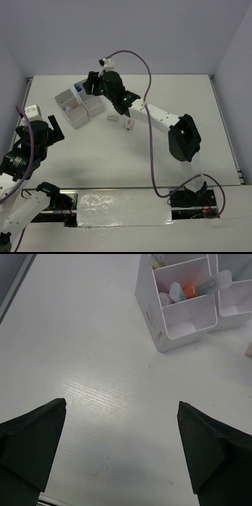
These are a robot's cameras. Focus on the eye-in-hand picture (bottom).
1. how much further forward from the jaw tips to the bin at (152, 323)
236 mm more.
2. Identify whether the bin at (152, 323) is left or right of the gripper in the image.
Right, judging by the image.
